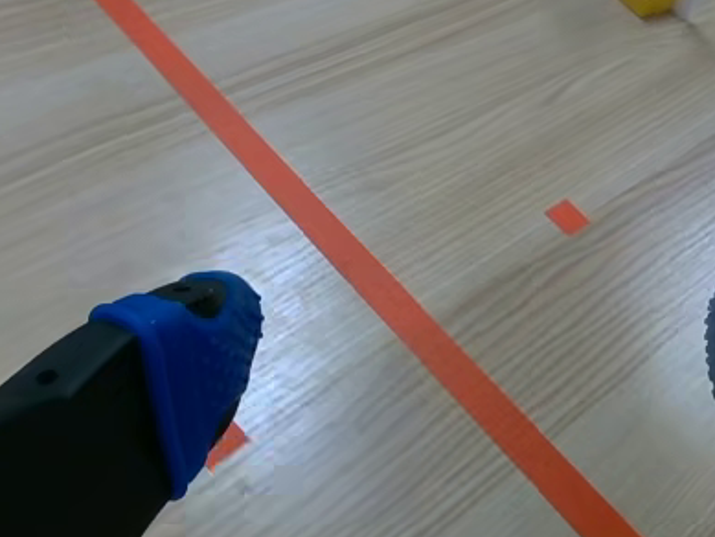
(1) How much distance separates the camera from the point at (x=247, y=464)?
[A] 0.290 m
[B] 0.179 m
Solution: [A]
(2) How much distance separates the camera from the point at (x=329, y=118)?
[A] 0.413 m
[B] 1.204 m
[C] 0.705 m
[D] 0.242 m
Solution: [A]
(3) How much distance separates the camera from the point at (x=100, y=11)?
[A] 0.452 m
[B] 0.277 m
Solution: [A]
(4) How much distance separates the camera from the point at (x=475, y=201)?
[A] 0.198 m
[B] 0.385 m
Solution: [B]
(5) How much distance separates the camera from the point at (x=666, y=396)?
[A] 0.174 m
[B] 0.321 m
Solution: [B]
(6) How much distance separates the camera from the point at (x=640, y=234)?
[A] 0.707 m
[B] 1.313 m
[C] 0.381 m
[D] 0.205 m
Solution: [C]
